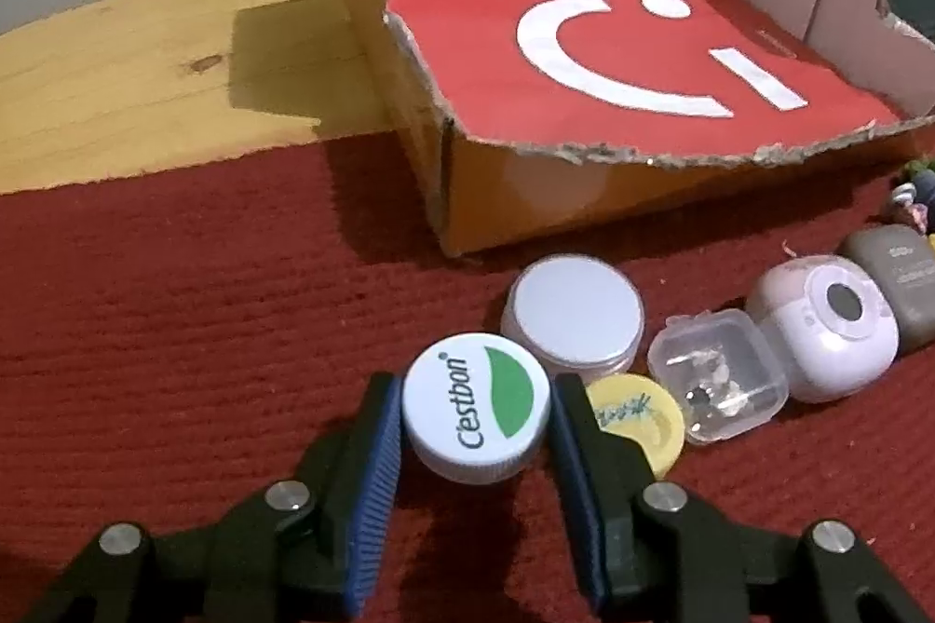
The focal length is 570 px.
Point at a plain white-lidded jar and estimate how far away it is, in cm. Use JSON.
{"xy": [575, 318], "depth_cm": 15.1}
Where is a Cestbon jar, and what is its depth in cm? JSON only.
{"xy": [477, 419], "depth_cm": 11.2}
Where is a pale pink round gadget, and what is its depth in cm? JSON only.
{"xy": [825, 336], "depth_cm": 13.6}
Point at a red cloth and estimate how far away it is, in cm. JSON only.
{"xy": [102, 327], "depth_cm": 15.2}
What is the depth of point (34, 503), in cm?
11.1
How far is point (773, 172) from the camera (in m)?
0.17
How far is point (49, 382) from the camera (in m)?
0.14
